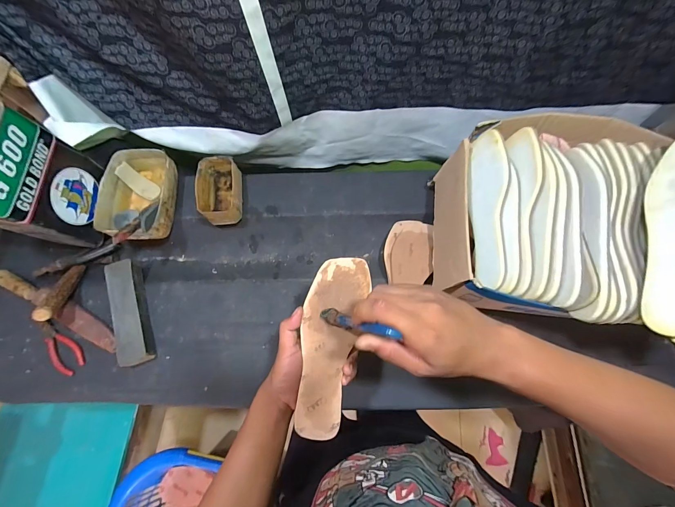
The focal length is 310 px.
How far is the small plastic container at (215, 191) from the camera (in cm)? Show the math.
Edge pixels: (218, 156), (218, 226)
True span ≈ 14.3 cm
Span in pixels = 226 − 156 = 70 px
Distance from the camera = focal length × true span ÷ span in pixels = 310 × 14.3 ÷ 70 = 63.3 cm
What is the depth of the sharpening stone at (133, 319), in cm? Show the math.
Edge pixels: (121, 260), (138, 365)
True span ≈ 20.1 cm
Span in pixels = √((138 − 121)² + (365 − 260)²) = 106 px
Distance from the camera = focal length × true span ÷ span in pixels = 310 × 20.1 ÷ 106 = 58.8 cm
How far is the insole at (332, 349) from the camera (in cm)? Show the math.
Edge pixels: (346, 258), (304, 438)
True span ≈ 24.5 cm
Span in pixels = √((346 − 304)² + (438 − 258)²) = 185 px
Distance from the camera = focal length × true span ÷ span in pixels = 310 × 24.5 ÷ 185 = 41.1 cm
